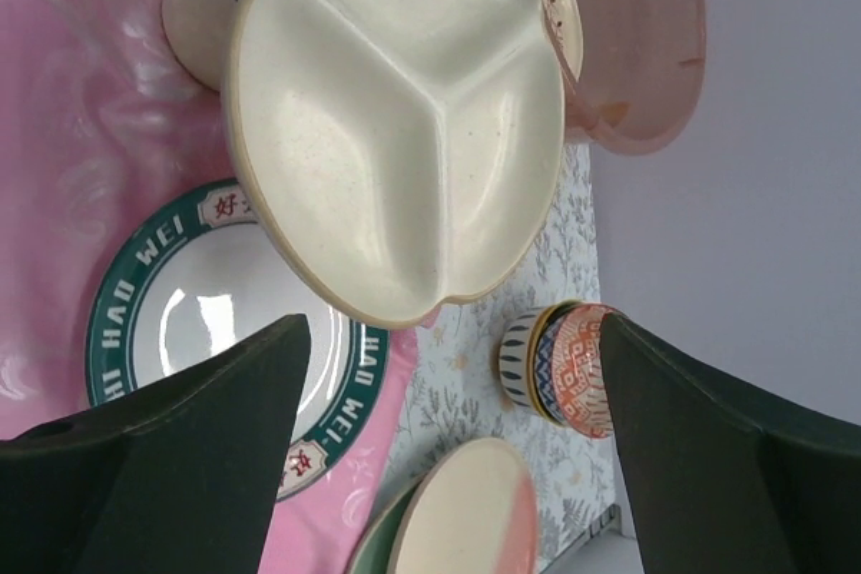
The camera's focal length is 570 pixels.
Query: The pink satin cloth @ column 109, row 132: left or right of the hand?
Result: Left
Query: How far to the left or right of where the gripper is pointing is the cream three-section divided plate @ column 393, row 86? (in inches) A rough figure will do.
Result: 1 inch to the left
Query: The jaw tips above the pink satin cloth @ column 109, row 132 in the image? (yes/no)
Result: No
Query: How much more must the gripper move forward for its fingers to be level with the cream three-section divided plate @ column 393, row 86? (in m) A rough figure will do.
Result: About 0.14 metres
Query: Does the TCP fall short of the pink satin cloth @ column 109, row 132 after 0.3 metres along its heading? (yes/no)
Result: No
